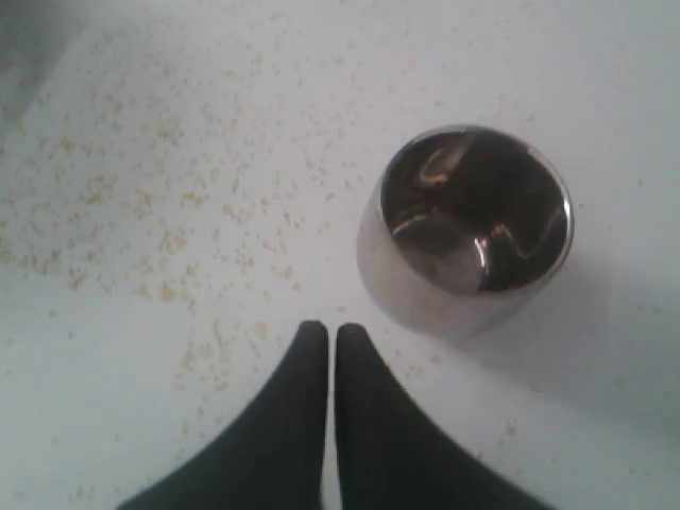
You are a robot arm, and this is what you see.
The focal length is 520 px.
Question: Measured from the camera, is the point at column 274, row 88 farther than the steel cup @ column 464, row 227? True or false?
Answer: True

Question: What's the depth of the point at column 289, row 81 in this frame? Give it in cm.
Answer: 29.4

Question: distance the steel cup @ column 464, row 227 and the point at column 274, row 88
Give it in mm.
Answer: 131

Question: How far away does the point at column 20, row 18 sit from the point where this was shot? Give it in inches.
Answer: 12.1

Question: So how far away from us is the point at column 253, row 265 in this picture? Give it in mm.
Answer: 249

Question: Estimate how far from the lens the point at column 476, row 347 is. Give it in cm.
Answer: 23.7

